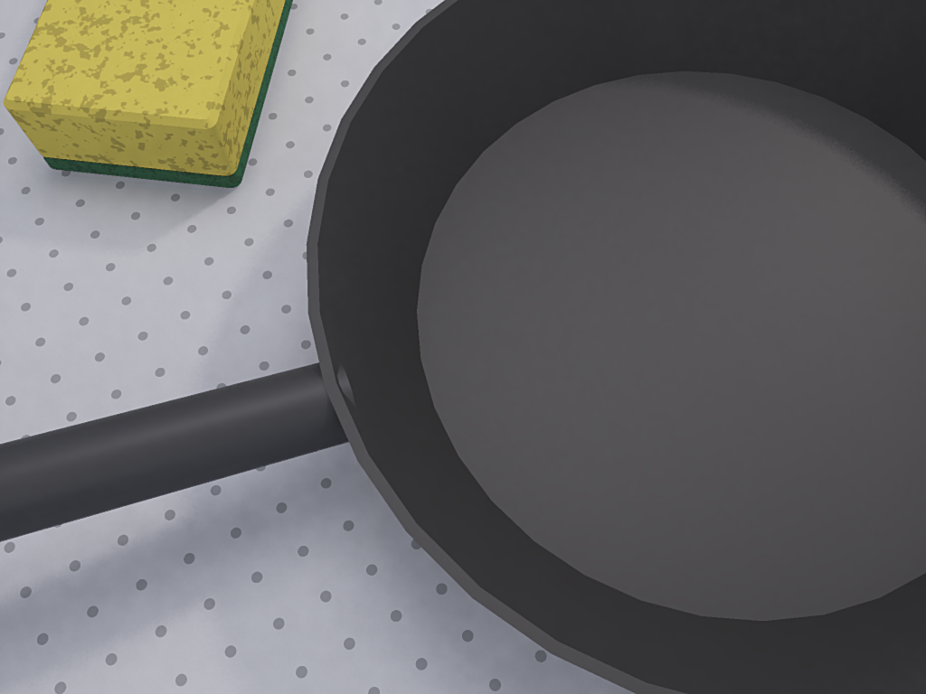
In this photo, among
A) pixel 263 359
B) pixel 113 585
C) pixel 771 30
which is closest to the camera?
pixel 113 585

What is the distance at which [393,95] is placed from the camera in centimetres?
25.9

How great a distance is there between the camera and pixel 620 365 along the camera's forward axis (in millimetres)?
260

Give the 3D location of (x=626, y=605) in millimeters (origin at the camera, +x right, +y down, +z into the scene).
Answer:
(42, 67, 224)

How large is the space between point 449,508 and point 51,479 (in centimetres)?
9.3

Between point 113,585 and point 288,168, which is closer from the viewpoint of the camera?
point 113,585

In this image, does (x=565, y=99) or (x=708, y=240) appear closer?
(x=708, y=240)

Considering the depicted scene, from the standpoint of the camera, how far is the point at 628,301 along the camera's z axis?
10.58 inches

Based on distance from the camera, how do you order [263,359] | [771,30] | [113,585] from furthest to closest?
[771,30] → [263,359] → [113,585]

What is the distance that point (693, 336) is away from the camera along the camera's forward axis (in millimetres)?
264

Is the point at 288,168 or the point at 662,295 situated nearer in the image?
the point at 662,295

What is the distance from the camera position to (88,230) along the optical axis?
28.6 cm

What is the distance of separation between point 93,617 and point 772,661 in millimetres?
177

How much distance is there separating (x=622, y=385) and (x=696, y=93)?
114 millimetres

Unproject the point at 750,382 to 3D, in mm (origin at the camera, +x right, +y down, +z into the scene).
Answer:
(85, 11, 257)

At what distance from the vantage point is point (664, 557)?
23.7 cm

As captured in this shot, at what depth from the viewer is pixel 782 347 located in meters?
0.262

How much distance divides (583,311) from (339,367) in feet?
0.280

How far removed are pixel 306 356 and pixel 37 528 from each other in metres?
0.093

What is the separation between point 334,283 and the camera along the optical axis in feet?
0.762

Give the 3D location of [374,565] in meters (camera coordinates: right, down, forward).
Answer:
(-0.024, 0.061, 0.241)

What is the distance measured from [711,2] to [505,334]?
5.32 inches

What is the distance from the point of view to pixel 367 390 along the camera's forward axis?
22.6 cm
